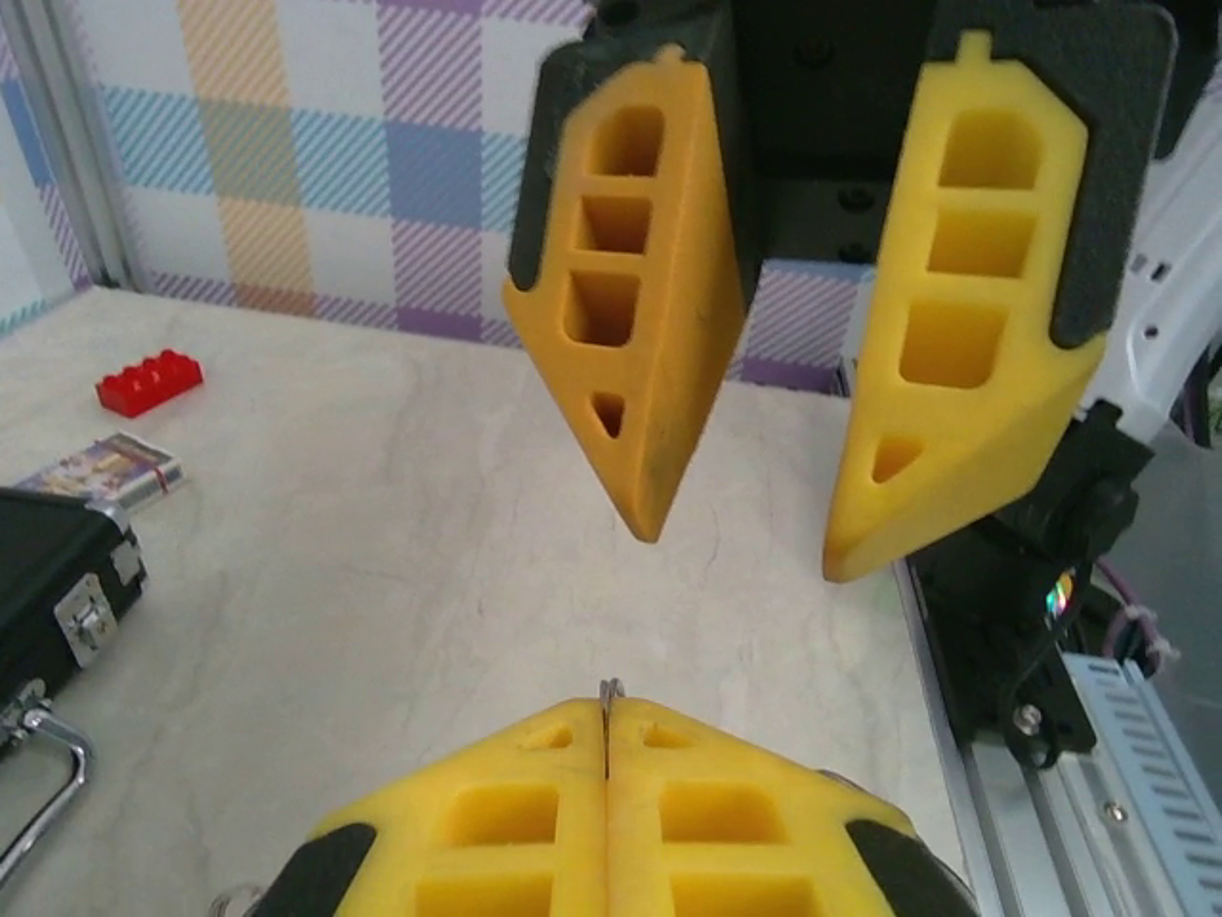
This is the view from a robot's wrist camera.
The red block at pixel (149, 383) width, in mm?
34 mm.
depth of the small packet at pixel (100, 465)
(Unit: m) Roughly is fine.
0.46 m.
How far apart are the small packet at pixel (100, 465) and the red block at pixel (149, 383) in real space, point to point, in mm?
104 mm.
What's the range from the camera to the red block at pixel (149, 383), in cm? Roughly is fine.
55 cm.
